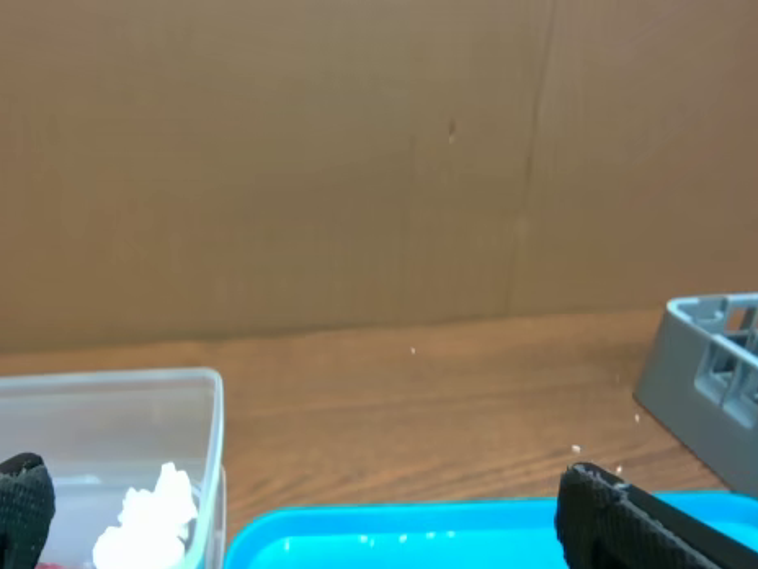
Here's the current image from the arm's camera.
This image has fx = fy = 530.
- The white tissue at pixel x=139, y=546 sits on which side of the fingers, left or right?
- left
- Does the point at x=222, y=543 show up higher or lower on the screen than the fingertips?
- lower
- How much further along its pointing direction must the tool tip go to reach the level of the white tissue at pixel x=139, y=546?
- 6.4 in
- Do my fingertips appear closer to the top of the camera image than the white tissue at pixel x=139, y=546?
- yes
